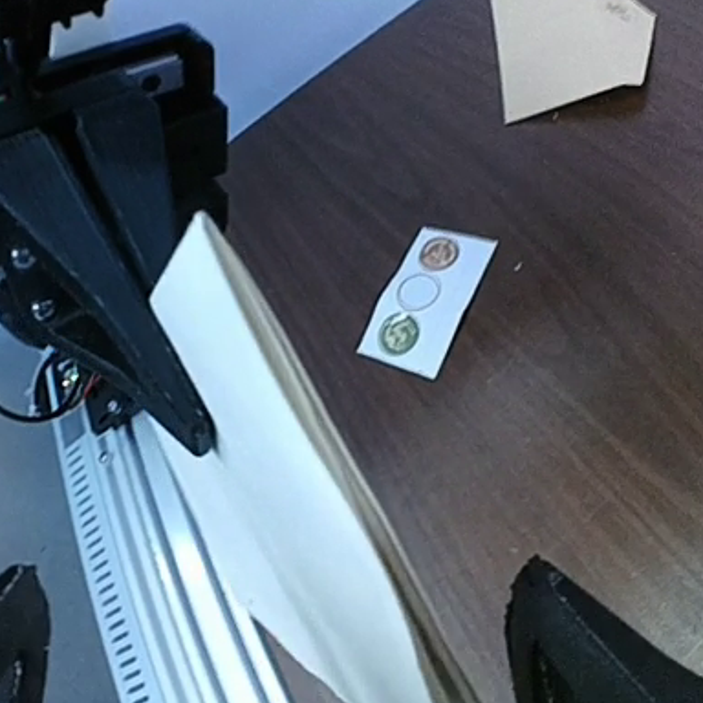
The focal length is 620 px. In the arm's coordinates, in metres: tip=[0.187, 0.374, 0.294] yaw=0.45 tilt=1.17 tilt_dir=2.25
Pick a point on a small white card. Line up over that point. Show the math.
Small white card: pixel (425, 299)
Spot straight below the gripper: (527, 656)
Error right in the picture ≈ -0.024 m
Error up in the picture ≈ 0.255 m
Picture right, in the arm's axes = (cos(yaw), sin(yaw)) = (cos(0.45), sin(0.45)) = (0.900, 0.435)
Picture up, in the arm's axes = (-sin(yaw), cos(yaw)) = (-0.435, 0.900)
Move = error right * picture right + error up * picture up = -0.024 * (0.900, 0.435) + 0.255 * (-0.435, 0.900) = (-0.133, 0.219) m
New position = tip + move = (0.187, 0.374) + (-0.133, 0.219) = (0.054, 0.593) m
Length of the move = sqrt((-0.133)^2 + 0.219^2) = 0.256 m
Lined up already (within 0.02 m)? 0.256 >= 0.02, so no
